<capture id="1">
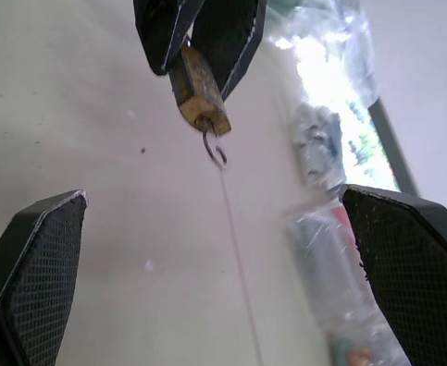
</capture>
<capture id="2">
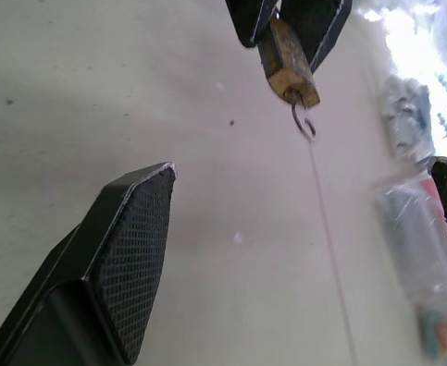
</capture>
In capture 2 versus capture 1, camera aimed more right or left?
left

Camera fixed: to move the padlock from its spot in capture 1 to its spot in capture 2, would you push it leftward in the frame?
no

